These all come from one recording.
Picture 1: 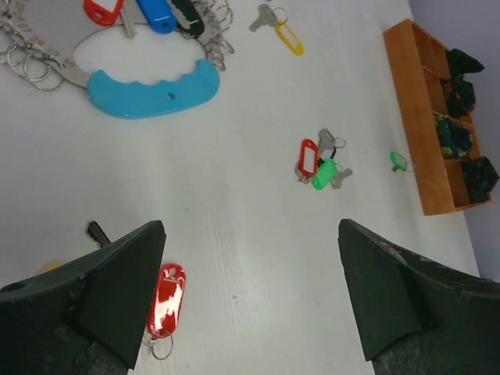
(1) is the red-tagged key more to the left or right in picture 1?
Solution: left
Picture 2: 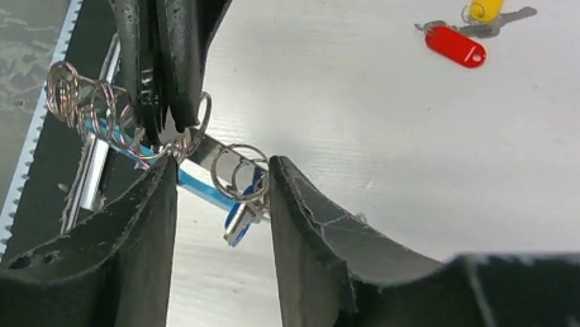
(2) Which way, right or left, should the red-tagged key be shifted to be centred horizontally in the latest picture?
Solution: left
